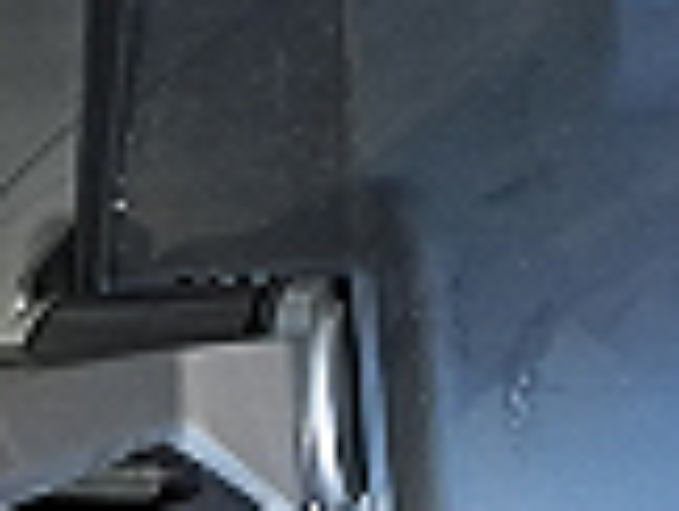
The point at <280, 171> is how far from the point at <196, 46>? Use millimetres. 127 millimetres
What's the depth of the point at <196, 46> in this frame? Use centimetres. 52.6 centimetres
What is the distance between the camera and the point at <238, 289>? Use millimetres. 374 millimetres
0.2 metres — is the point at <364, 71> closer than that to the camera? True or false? false
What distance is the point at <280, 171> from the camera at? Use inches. 18.9 inches
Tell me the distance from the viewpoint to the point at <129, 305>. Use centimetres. 37.6 centimetres
